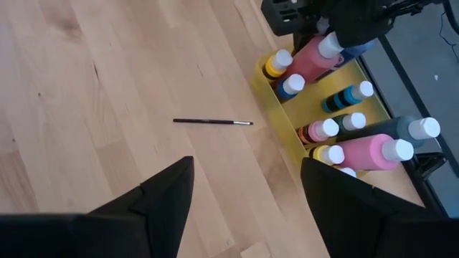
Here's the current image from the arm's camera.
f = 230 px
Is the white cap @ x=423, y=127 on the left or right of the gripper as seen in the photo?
right
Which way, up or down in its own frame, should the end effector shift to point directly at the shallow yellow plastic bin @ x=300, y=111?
down
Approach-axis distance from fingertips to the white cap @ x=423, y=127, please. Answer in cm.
19.3cm
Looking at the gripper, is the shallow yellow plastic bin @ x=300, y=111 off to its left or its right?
right
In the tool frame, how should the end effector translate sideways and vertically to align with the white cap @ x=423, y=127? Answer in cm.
right: 25.0cm, down: 5.3cm
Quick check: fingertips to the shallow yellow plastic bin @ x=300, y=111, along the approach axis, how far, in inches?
13.4in
